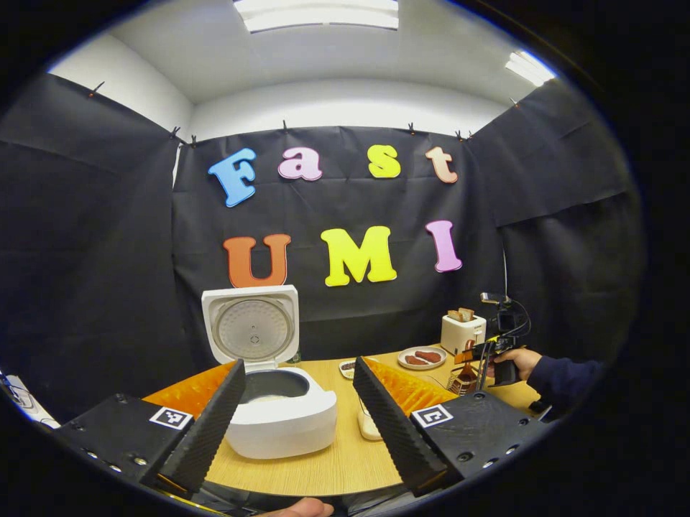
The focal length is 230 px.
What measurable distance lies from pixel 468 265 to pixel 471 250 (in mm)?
91

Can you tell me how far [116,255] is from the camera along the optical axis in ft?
1.80

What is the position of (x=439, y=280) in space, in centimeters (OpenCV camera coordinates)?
(49.3, 12.4, 111.3)

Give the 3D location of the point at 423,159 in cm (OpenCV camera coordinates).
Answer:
(47.7, -64.2, 115.9)

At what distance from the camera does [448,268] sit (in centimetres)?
109.9

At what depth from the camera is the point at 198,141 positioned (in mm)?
1030

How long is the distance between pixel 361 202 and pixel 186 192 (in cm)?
92.2

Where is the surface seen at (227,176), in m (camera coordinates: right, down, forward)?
(-0.610, -0.511, 1.038)

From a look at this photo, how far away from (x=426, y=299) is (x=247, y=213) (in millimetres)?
1027

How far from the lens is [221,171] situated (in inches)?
40.62

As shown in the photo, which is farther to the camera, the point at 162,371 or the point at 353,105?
the point at 353,105

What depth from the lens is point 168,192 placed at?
33.99 inches

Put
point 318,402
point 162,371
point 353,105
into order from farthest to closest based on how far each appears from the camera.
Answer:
point 353,105 → point 162,371 → point 318,402

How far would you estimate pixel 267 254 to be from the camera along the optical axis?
1033mm

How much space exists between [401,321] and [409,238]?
18.36 inches

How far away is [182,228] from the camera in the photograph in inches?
36.53

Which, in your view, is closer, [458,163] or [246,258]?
[246,258]

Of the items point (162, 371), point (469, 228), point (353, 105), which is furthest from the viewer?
point (353, 105)

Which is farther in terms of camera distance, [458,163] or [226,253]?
[458,163]

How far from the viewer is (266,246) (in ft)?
3.40

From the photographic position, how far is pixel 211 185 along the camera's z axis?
101.4 centimetres

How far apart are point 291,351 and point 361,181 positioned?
96.0 centimetres

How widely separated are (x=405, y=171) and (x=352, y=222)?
18.25 inches
